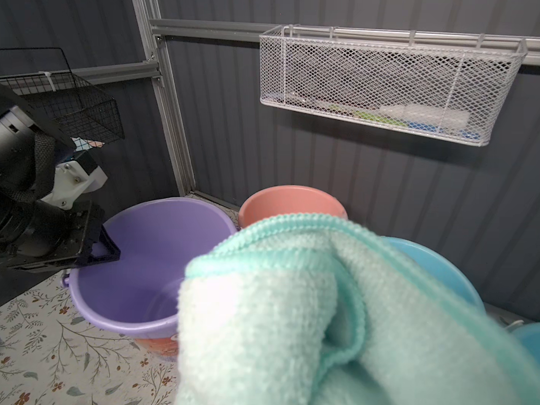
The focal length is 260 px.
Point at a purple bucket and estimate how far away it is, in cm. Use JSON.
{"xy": [166, 231], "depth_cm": 42.1}
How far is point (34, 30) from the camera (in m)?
0.516
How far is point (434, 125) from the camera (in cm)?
40.3
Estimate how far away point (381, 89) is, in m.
0.442
